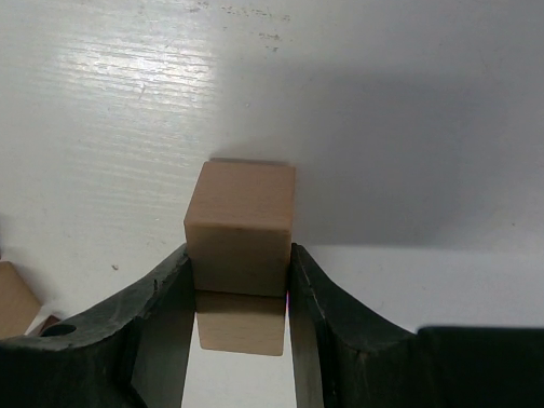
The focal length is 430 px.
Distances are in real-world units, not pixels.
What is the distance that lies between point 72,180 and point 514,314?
0.583 feet

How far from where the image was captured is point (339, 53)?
117 mm

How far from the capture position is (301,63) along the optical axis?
0.391 ft

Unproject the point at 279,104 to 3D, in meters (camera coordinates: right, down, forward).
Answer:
(0.002, -0.030, 0.127)

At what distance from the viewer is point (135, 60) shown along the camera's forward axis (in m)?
0.122

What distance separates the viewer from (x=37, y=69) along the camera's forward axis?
12.6 centimetres

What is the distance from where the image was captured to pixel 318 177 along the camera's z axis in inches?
5.53

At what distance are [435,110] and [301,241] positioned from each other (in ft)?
0.210

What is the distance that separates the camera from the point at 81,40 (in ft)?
0.392

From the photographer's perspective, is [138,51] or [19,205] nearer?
[138,51]

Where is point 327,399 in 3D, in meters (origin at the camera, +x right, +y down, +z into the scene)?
(0.008, 0.029, 0.063)

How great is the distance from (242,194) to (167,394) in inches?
2.24

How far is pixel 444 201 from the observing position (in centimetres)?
14.2

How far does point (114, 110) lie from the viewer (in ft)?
0.433

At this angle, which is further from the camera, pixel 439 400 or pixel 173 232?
pixel 173 232

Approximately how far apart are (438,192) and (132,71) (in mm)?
104

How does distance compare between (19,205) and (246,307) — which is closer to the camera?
(246,307)

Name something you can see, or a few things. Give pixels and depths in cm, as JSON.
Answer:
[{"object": "bench", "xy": [390, 75], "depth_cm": 11.9}]
